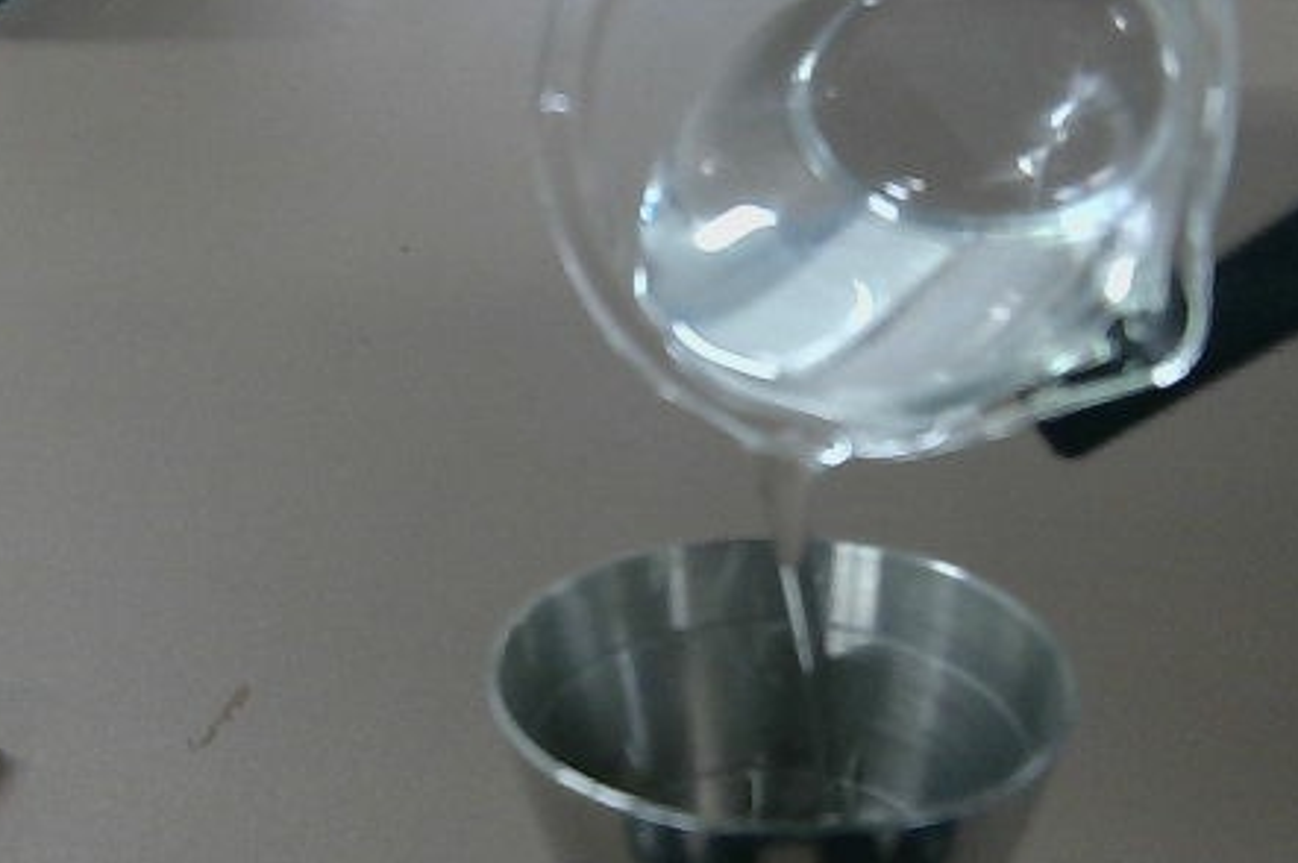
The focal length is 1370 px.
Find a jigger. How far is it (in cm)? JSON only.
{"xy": [785, 840], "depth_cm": 9.3}
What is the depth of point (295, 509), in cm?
42.8
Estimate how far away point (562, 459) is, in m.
0.429
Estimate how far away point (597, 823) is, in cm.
9.8
